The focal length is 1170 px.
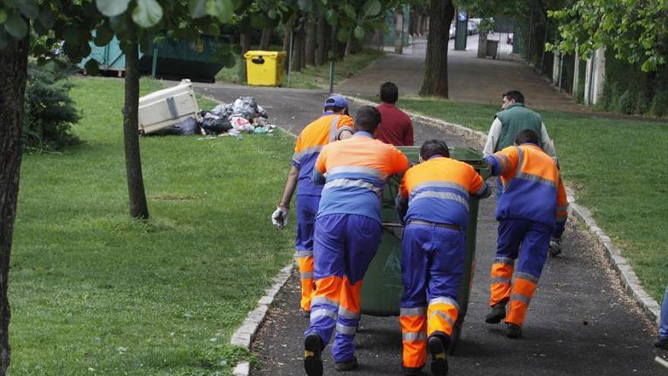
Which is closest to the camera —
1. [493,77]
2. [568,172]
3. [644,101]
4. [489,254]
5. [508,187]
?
[508,187]

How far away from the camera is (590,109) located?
32.3 metres

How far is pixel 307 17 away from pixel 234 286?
4293 mm

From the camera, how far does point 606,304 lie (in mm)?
10180

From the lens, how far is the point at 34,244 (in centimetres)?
1162

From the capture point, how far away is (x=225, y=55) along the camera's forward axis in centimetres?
521

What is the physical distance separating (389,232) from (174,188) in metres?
8.71

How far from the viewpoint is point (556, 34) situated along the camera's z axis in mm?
39469

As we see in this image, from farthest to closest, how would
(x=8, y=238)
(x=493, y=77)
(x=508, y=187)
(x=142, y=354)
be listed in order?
(x=493, y=77) → (x=508, y=187) → (x=142, y=354) → (x=8, y=238)

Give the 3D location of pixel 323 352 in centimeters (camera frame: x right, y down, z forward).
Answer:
(-7, 114, 812)

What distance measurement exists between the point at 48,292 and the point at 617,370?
4.39m

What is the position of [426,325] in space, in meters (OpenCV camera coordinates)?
(0.59, 0.88, 7.54)

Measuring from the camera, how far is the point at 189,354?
7293 millimetres

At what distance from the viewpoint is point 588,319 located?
31.3 feet

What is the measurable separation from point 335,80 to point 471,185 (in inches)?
1290

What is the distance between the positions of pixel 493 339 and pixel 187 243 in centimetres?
432

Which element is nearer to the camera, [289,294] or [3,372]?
[3,372]

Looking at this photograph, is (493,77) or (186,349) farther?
(493,77)

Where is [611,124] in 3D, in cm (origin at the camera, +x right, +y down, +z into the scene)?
(566, -130, 2389)

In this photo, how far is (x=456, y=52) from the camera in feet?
228

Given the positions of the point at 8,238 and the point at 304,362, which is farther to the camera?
the point at 304,362

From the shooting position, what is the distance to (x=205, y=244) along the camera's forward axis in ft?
39.4

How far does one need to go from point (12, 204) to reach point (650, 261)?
8.19m
